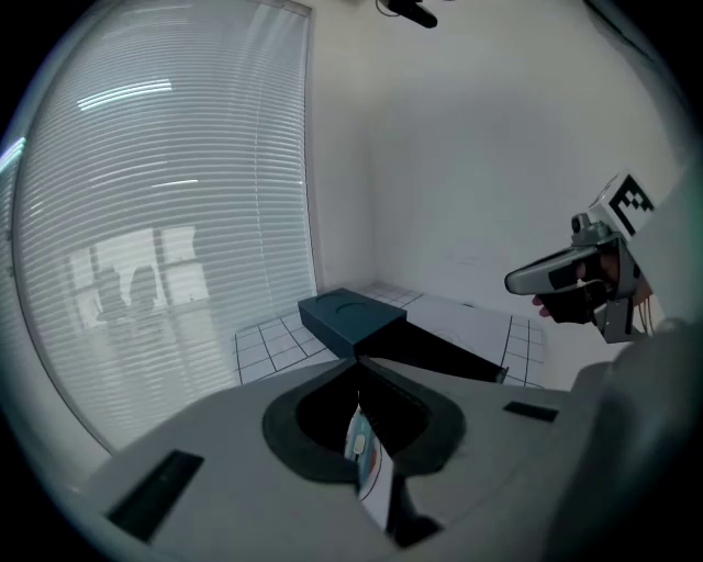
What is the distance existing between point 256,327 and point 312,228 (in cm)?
34.1

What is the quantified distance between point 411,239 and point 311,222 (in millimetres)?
347

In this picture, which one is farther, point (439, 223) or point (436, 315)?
point (439, 223)

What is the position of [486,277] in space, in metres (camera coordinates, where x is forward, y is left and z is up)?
(0.399, -0.379, 0.007)

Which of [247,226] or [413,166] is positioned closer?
[247,226]

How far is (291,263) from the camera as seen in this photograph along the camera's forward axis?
1.619 feet

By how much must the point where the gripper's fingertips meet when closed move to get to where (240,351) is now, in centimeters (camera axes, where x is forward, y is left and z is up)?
(20.8, 26.5, -11.1)

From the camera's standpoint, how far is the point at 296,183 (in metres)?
0.458

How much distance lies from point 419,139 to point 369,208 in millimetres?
310

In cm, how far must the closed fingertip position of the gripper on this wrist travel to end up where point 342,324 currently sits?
19.5

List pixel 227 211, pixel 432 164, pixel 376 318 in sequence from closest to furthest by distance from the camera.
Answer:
pixel 376 318
pixel 227 211
pixel 432 164

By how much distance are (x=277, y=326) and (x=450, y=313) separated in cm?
48.3

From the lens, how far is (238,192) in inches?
14.22

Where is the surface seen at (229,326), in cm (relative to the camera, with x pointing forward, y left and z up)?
(39.2, 34.6, -13.1)

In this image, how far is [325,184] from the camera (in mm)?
504

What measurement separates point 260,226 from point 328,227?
0.216 m

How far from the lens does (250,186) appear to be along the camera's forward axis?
1.239 feet

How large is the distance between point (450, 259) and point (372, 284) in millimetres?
330

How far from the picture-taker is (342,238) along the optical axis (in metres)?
0.578

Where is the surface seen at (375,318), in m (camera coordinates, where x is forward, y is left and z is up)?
(0.310, -0.042, -0.075)

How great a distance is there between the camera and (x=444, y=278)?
0.500 meters

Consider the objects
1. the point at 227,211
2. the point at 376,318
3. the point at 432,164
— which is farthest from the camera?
the point at 432,164

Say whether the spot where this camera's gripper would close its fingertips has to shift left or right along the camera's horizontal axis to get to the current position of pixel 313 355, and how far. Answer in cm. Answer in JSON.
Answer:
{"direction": "left", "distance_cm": 8.6}

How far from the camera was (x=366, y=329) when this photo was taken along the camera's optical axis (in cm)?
27.6

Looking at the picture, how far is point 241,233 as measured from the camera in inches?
15.21

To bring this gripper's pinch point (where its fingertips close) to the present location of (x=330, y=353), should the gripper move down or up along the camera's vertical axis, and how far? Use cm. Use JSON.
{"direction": "down", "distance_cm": 9.4}
